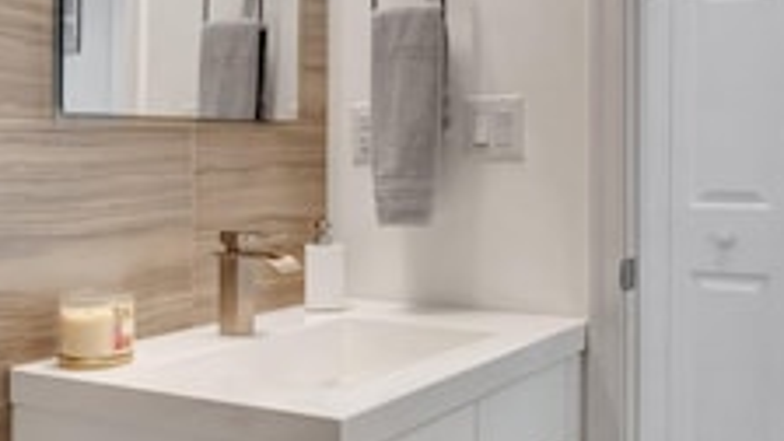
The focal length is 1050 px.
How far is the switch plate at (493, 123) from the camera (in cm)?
185.3
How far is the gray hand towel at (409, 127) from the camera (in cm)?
184.9
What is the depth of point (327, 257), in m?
1.869
